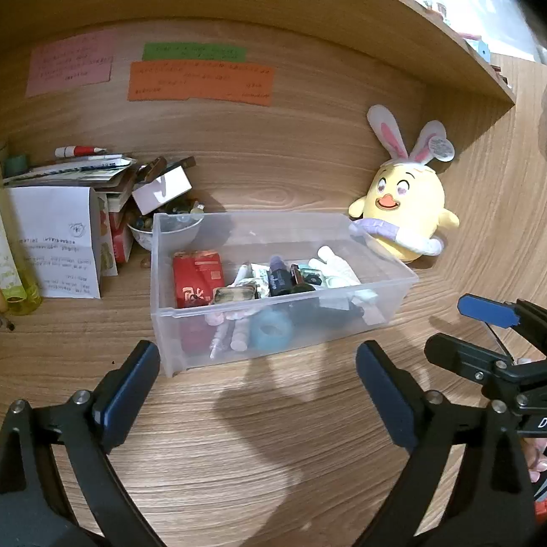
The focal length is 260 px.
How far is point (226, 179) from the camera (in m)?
0.386
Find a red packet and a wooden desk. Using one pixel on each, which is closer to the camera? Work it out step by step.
Red packet: at (197, 278), depth ~ 27.7 cm
Wooden desk: at (258, 442), depth ~ 16.2 cm
Compare the depths: 16.2 < 27.7
Answer: wooden desk
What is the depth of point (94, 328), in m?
0.224
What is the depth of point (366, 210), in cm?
42.2
